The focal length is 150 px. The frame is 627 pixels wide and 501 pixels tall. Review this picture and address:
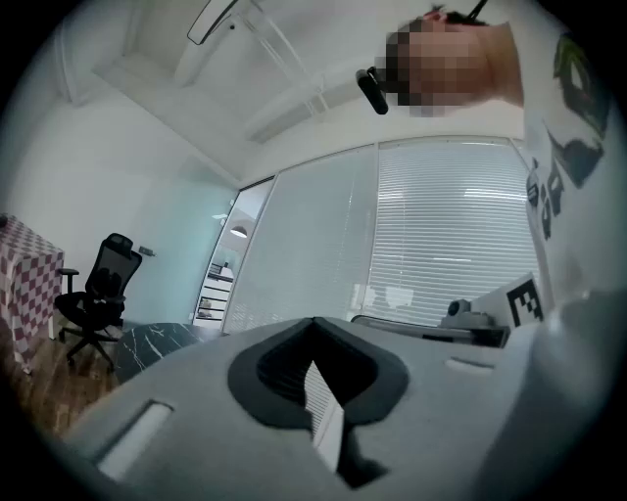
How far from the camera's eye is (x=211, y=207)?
5.876ft

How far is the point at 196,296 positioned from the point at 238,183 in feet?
5.915

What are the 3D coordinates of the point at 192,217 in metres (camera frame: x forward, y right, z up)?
(1.599, -1.591, 0.412)

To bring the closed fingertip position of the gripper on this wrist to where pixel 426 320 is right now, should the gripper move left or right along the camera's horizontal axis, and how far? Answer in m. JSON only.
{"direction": "right", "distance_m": 0.488}

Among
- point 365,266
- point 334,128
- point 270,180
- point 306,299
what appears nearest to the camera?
point 365,266

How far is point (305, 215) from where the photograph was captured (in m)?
1.112

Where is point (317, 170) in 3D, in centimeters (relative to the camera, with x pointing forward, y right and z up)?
(123.9, 3.4, 70.6)

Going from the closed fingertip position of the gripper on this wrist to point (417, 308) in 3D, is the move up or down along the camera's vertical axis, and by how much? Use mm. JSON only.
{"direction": "down", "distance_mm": 217}

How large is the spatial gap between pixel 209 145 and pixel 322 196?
6.749ft

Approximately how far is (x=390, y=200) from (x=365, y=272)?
0.459m

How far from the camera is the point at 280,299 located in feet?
3.139

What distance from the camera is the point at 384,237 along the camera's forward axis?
75.5cm

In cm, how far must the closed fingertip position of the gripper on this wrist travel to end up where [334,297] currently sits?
71.2

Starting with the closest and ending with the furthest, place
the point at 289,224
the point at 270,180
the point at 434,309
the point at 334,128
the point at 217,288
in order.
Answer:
the point at 434,309
the point at 289,224
the point at 334,128
the point at 270,180
the point at 217,288

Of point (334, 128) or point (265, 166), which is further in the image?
point (265, 166)

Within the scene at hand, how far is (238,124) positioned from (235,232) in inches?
85.91

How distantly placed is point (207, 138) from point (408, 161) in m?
2.579

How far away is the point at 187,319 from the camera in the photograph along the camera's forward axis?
156.2 cm

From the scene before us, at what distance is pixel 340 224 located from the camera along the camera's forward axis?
3.034 feet

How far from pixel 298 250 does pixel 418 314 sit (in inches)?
31.67

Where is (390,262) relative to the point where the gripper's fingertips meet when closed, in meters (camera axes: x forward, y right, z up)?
(0.587, 0.377, -0.016)

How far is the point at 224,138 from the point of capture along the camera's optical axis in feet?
6.021

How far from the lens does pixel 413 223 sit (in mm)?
693

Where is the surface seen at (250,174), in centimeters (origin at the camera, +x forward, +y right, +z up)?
(204.1, -98.3, 115.1)

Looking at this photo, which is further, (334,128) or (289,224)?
(334,128)

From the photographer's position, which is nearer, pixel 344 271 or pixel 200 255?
pixel 344 271

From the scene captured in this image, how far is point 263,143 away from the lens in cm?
238.4
